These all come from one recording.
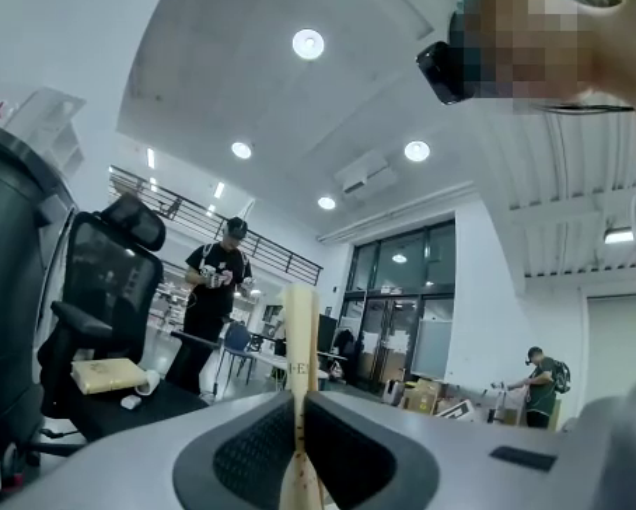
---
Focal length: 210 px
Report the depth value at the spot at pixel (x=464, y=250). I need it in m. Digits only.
4.05
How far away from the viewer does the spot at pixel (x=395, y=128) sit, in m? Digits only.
4.28
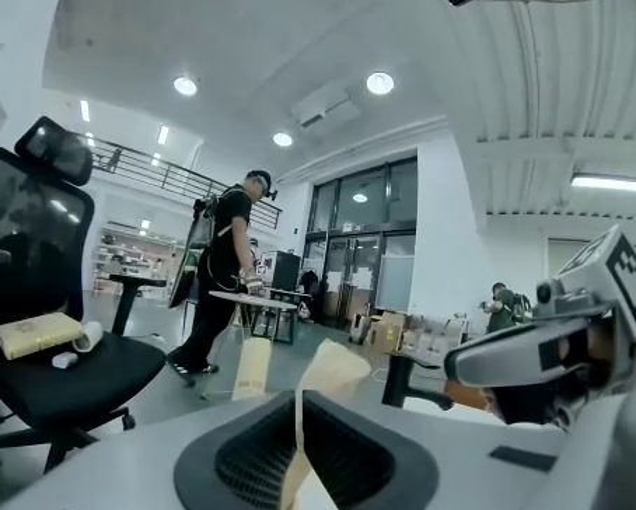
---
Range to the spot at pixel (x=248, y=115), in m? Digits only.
4.96
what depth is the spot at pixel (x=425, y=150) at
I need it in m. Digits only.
4.38
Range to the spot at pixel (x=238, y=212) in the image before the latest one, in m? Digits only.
6.65
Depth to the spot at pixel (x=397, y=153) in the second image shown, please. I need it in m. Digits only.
4.87
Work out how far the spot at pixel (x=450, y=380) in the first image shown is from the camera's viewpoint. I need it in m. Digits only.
3.09
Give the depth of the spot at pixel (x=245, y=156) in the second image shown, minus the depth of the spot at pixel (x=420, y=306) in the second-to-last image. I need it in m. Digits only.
1.55
